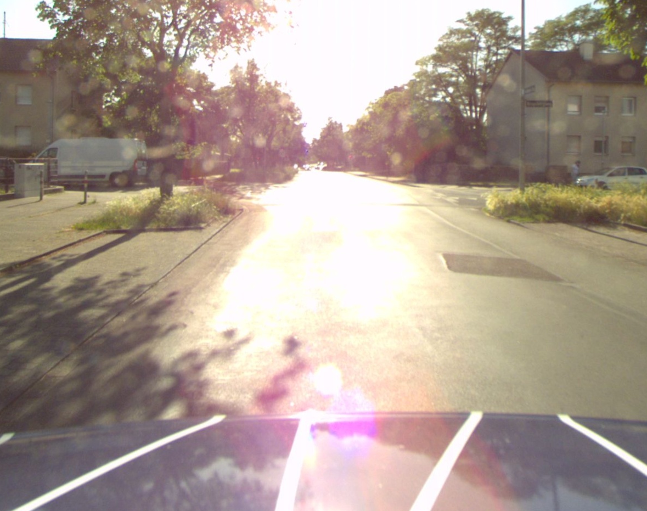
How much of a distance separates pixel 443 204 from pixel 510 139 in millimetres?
23829

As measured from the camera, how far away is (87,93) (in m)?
32.6

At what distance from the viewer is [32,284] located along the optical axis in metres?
6.59

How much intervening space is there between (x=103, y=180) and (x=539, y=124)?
28.6 meters

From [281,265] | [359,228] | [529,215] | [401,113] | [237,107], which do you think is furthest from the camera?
[401,113]

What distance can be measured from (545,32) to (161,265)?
58.7 meters

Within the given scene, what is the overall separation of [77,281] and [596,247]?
9.24 m

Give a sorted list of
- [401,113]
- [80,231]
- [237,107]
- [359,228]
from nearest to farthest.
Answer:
1. [80,231]
2. [359,228]
3. [237,107]
4. [401,113]

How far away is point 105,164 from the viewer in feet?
79.2

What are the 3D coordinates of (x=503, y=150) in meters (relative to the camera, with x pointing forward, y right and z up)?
(40.03, 14.49, 8.61)

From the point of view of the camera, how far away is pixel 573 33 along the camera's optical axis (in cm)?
4819

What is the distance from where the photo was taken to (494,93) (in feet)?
134

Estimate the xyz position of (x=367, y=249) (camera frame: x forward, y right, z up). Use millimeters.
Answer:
(9084, 765, 144)

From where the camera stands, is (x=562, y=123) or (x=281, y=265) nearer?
(x=281, y=265)

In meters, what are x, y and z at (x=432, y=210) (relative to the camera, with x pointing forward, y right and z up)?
(16.27, 3.48, 1.51)

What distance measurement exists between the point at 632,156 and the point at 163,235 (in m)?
35.5

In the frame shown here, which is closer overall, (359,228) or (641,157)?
(359,228)

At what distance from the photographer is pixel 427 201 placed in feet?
64.0

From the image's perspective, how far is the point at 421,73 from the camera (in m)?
46.5

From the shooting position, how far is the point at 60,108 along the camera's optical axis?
31.9 meters

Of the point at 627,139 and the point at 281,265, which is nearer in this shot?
the point at 281,265

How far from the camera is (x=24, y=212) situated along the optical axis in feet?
42.0

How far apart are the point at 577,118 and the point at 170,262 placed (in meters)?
34.0
